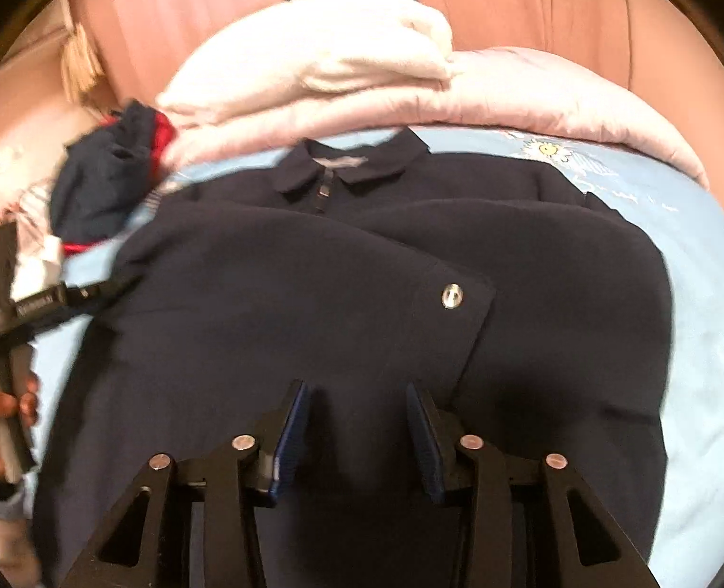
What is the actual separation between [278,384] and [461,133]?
34.2 cm

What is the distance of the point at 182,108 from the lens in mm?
363

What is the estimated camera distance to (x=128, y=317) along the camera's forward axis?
17.5cm

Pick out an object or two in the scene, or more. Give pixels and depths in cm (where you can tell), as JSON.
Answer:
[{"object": "blue sheet", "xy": [694, 348]}, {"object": "pink quilt", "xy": [528, 101], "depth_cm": 27.2}]

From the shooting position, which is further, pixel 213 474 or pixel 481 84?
pixel 481 84

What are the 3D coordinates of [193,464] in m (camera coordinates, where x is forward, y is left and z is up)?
(0.064, 0.049, -0.048)

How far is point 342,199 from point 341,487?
0.21 meters

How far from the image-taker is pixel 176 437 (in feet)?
0.38

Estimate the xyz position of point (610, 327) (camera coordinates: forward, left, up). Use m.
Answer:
(0.103, -0.118, -0.014)

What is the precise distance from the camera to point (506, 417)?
10.2cm

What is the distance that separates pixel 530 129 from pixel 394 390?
36.8 cm

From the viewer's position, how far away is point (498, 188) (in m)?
0.21

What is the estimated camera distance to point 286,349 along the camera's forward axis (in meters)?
0.14

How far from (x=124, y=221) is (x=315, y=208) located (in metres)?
0.39

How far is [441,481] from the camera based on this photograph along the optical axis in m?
0.06

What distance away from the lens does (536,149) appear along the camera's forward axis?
0.27 meters

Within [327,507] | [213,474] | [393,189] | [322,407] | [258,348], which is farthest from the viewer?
[393,189]

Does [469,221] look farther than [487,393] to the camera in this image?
Yes
